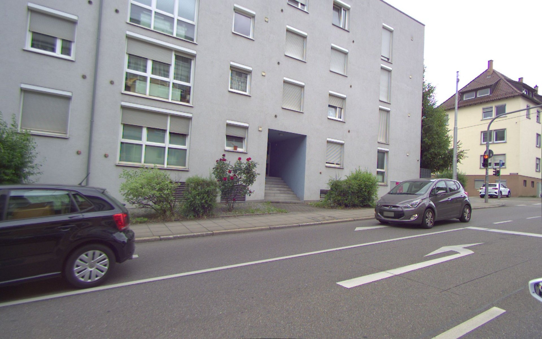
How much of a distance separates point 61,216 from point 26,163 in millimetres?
6037

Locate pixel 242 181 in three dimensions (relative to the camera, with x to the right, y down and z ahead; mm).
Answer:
(-1471, 454, 13564)

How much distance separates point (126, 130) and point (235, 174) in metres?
4.69

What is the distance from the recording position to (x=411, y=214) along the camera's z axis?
29.6 feet

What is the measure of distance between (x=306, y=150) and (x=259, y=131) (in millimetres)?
3093

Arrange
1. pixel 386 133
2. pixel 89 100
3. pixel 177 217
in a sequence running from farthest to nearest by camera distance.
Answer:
1. pixel 386 133
2. pixel 89 100
3. pixel 177 217

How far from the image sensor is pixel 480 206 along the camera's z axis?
15516 millimetres

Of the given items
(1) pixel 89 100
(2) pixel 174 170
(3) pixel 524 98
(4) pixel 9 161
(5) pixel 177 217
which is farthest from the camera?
(3) pixel 524 98

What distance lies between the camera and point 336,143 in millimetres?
16964

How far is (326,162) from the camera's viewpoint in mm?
16614

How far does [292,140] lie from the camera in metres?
16.6

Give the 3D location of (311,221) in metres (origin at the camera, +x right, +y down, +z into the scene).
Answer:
(1.35, 1.68, 9.77)

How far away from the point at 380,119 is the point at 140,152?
15.2 meters

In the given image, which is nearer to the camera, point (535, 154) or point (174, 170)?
point (174, 170)

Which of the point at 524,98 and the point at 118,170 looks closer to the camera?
the point at 118,170

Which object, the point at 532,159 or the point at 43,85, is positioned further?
the point at 532,159

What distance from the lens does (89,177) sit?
34.1 ft

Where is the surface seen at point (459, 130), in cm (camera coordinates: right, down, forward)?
(2472, -528, 3684)

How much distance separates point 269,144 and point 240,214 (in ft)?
30.1

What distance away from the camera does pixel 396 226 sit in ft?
28.5

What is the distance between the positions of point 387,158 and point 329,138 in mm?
5357

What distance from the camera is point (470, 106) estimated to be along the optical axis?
35.8 meters

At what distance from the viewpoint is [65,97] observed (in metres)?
10.2
